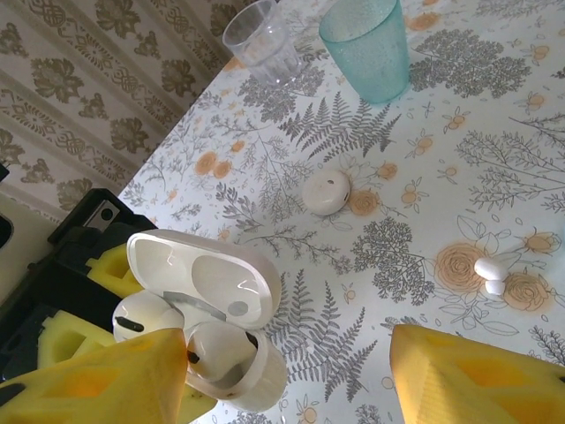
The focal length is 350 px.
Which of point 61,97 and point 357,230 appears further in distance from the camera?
point 61,97

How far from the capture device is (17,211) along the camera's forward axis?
0.454 feet

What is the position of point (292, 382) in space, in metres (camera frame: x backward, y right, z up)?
(-0.288, 0.006, -0.143)

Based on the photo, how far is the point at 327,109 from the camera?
42.4cm

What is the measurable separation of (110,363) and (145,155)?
0.654 m

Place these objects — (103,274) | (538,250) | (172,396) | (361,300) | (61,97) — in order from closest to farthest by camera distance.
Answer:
(172,396) → (103,274) → (538,250) → (361,300) → (61,97)

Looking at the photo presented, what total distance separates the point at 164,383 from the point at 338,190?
0.901 feet

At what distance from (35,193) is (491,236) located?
2.157 ft

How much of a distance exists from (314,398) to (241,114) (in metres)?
0.389

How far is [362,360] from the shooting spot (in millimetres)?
269

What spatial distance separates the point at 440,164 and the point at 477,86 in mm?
94

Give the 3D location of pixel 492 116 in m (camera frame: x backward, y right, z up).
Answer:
(-0.311, 0.189, 0.087)

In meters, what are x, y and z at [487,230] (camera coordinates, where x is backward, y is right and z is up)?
(-0.268, 0.159, -0.014)

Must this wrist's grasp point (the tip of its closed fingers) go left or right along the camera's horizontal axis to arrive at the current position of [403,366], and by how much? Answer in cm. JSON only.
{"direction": "right", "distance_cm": 2.8}

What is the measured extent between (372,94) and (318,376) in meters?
0.284

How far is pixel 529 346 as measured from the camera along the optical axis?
0.222m

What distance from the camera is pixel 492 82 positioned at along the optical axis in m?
0.328

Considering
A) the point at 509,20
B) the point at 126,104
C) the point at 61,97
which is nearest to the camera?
the point at 509,20

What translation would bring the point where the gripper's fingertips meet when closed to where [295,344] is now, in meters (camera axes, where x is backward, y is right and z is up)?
(-0.209, 0.008, -0.081)

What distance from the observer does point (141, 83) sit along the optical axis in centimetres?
61.1

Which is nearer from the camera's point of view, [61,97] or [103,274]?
[103,274]

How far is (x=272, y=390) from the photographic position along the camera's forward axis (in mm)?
99

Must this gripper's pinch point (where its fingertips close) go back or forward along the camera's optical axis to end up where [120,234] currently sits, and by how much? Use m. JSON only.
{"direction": "forward", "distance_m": 0.049}

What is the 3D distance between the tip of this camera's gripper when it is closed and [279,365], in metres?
0.012

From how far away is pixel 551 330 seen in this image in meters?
0.221

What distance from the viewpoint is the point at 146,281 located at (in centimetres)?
11.7
